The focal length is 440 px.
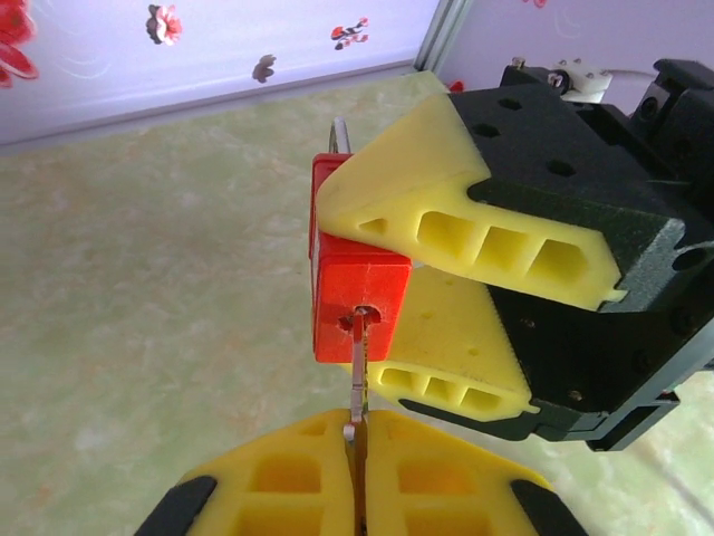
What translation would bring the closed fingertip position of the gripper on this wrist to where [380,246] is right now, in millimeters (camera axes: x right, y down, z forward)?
(4, -34, 1)

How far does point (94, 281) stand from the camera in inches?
15.66

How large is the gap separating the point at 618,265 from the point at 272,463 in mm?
72

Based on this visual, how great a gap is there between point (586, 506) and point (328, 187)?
45.3 cm

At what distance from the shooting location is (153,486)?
329 mm

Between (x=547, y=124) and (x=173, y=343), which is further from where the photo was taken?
(x=173, y=343)

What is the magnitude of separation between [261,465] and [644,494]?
514 mm

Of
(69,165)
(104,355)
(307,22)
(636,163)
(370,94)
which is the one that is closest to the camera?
(636,163)

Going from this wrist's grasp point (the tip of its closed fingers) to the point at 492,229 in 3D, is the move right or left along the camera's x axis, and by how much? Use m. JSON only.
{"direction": "right", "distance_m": 0.027}

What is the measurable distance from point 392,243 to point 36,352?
38.2 cm

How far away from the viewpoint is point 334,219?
96 mm

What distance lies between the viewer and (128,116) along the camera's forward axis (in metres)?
0.52

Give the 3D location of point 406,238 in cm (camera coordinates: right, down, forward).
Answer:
(1.0, -0.6, 9.3)

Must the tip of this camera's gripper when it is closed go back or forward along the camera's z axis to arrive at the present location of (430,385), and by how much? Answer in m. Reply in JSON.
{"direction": "forward", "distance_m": 0.033}

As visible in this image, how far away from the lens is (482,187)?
0.08m

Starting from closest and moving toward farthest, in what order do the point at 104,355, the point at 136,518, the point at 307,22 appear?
the point at 136,518 < the point at 104,355 < the point at 307,22

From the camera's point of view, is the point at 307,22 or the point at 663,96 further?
the point at 307,22

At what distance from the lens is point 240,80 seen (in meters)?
0.58

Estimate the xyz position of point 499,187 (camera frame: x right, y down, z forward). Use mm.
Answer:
(26, -15, 79)

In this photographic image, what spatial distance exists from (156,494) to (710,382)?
62.5 cm

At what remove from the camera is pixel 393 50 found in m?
0.71

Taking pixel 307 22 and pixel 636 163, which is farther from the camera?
pixel 307 22

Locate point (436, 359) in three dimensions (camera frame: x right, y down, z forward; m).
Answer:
(0.022, 0.026, 0.123)

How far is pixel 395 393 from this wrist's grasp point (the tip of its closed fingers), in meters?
0.04

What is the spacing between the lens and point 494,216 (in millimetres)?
83

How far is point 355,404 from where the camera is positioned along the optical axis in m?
0.09

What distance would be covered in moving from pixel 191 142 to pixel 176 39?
11.1 cm
